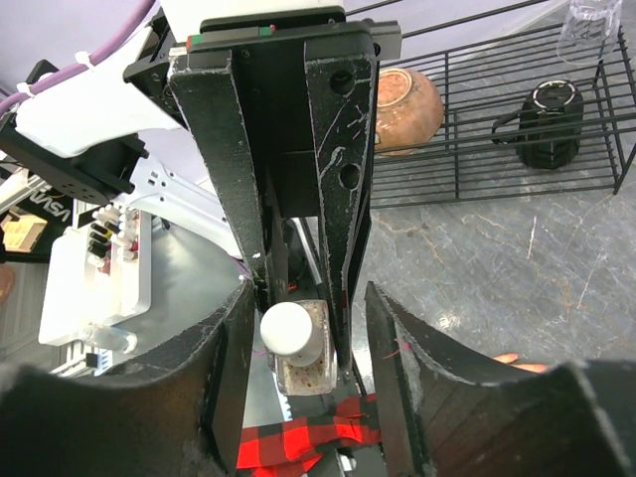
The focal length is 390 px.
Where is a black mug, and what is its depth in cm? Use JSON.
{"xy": [555, 103], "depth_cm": 50.0}
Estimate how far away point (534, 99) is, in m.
0.513
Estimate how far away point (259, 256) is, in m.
0.151
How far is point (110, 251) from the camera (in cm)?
87.0
